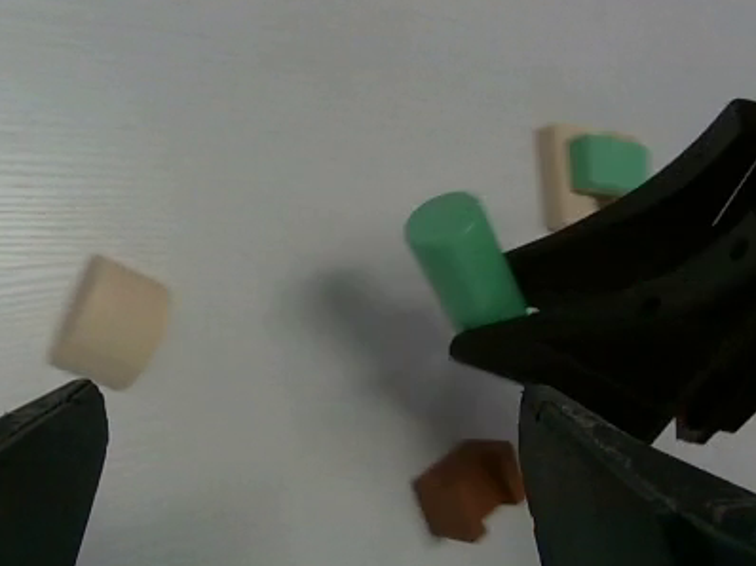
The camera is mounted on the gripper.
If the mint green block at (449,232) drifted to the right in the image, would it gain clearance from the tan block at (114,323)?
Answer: Yes.
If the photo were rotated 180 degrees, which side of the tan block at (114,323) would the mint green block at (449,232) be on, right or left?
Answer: Left.
